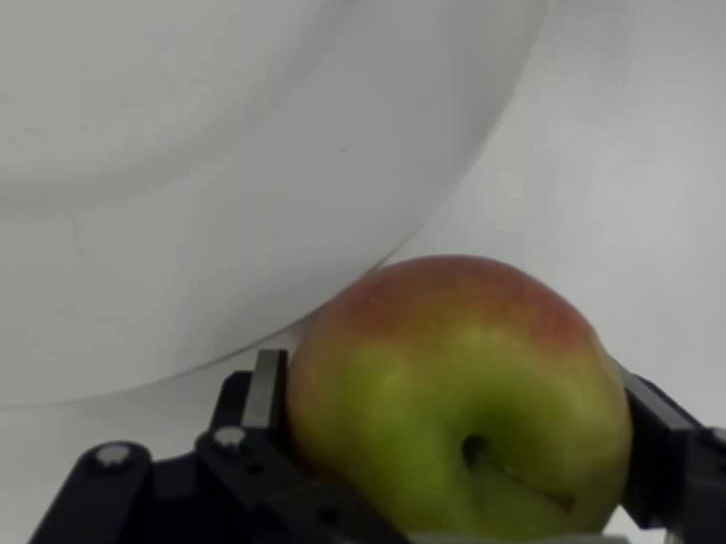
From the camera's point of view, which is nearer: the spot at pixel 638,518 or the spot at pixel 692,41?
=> The spot at pixel 638,518
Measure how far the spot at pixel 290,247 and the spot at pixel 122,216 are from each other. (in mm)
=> ~42mm
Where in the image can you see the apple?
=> 448,395
